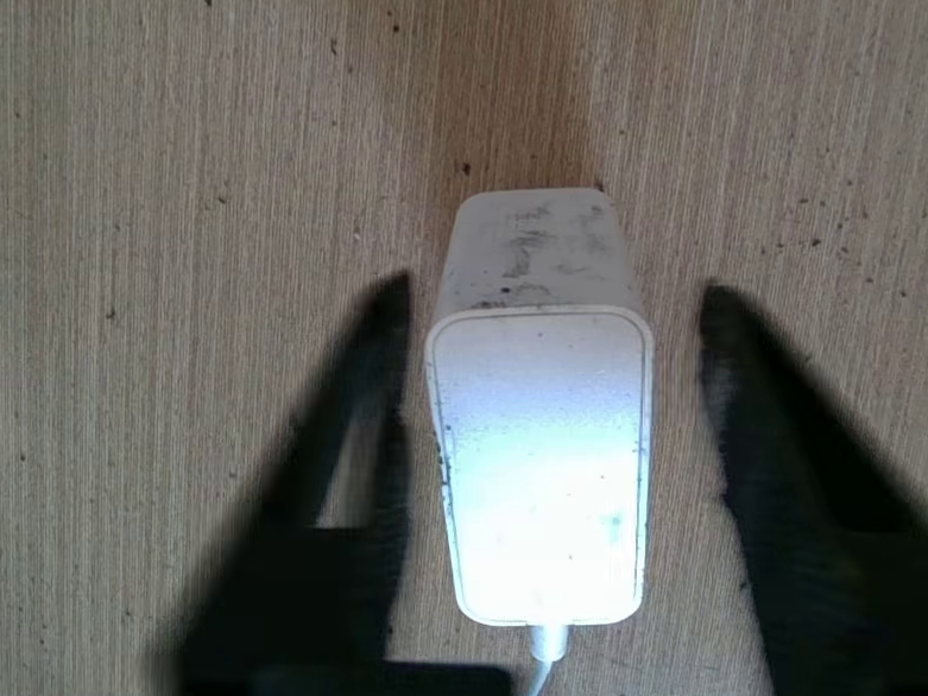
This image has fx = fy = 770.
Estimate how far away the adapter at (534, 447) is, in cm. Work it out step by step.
True span ~ 2.7 cm
Opposite edges: (437, 447), (650, 447)
Span in pixels = 650 - 437 = 213 px
Distance = focal length * true span / span in pixels = 770 * 2.7 / 213 = 9.8 cm
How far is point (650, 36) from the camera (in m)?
0.14
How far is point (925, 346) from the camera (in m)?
0.15
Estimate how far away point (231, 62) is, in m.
0.15
